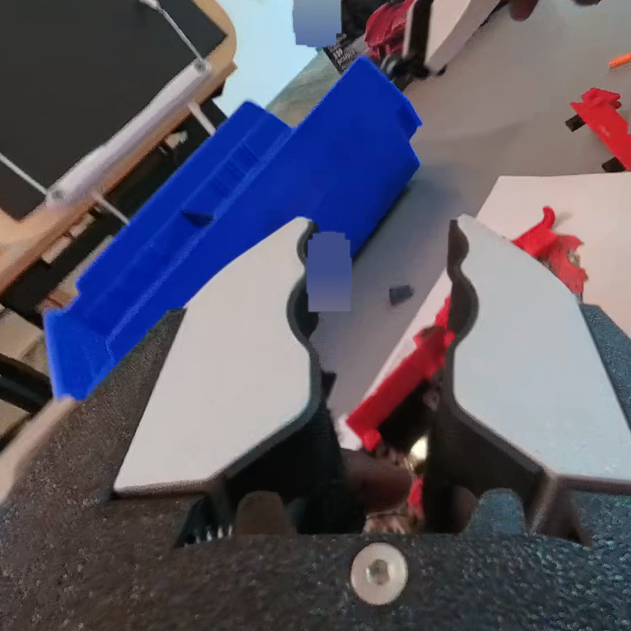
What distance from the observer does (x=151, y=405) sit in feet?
0.27

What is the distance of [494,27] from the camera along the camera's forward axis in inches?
17.90

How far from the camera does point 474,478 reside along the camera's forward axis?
0.245 ft

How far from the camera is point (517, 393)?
7.3 cm

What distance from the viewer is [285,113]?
403.9 centimetres

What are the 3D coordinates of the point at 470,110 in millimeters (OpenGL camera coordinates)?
(142, 185, -377)

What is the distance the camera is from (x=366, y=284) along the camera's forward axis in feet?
1.07

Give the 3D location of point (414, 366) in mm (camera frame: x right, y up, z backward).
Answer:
(48, -22, -212)

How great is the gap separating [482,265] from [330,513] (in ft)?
0.34

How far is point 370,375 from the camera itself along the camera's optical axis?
0.27m

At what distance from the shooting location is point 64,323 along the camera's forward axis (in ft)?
1.42

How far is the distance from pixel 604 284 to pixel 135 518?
0.20 m

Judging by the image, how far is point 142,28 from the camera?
1.545 ft

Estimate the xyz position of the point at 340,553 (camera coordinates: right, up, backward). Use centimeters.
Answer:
(0.4, -2.6, -5.6)
